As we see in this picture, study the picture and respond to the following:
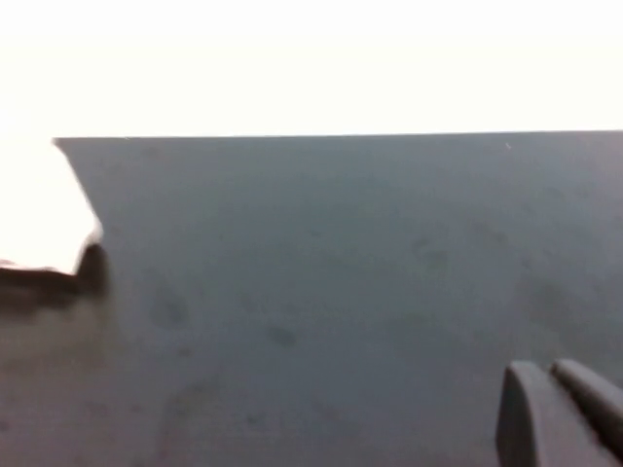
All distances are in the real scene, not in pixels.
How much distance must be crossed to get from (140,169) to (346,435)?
31.5 centimetres

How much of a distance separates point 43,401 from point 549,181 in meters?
0.466

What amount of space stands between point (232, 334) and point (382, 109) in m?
0.370

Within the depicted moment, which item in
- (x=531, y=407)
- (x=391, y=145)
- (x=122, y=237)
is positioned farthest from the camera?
(x=391, y=145)

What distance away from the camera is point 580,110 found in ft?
2.241

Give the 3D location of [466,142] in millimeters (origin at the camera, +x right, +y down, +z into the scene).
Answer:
(170, -101, 610)

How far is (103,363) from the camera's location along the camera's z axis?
1.161ft

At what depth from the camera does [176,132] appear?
59.7 cm

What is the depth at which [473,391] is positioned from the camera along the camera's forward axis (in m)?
0.357

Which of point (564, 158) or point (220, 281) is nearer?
point (220, 281)

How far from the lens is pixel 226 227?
0.470 m

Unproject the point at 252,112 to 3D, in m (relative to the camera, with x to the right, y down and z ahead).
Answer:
(-0.055, -0.140, 0.640)

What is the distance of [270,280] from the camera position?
42.2 centimetres

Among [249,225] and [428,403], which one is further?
[249,225]

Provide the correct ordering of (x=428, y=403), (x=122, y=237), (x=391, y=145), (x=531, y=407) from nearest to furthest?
(x=531, y=407)
(x=428, y=403)
(x=122, y=237)
(x=391, y=145)

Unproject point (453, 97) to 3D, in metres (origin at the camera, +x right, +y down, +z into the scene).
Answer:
(0.168, -0.160, 0.661)

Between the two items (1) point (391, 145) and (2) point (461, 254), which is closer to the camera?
(2) point (461, 254)

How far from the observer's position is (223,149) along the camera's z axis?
22.33 inches

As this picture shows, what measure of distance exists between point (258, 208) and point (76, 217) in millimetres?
143

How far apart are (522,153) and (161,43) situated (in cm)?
38.6

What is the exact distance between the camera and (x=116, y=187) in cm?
50.4

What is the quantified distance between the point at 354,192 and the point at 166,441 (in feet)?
0.923

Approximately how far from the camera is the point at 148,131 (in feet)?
2.037
